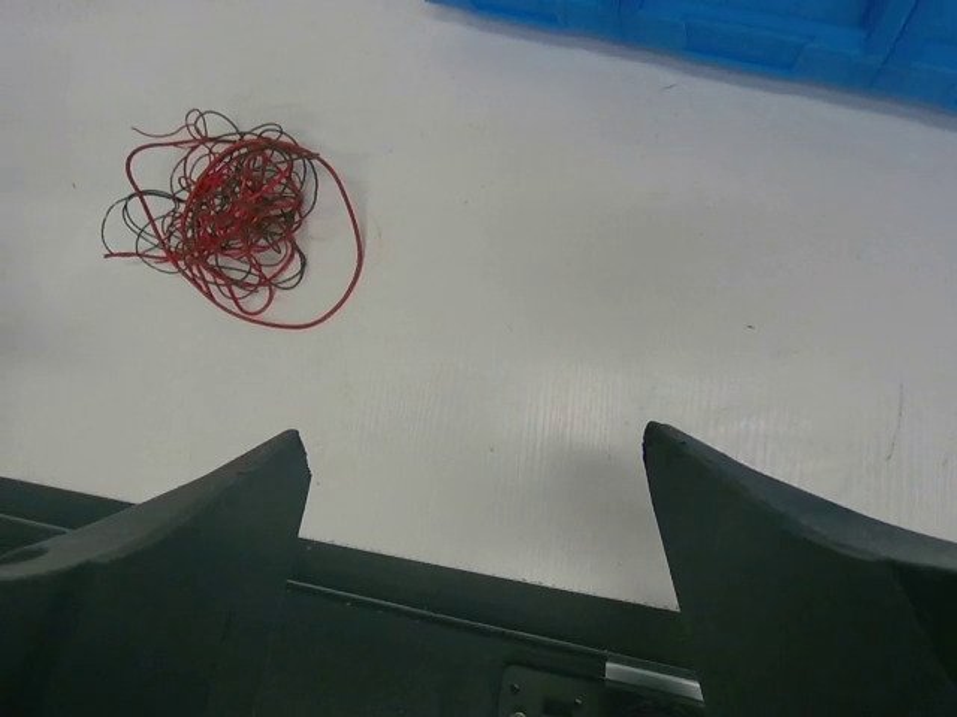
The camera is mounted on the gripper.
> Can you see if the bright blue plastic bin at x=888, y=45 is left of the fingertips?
No
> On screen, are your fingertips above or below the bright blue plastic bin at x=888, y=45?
Below
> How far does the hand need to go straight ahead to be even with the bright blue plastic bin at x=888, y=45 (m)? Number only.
0.253
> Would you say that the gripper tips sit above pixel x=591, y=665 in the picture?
Yes
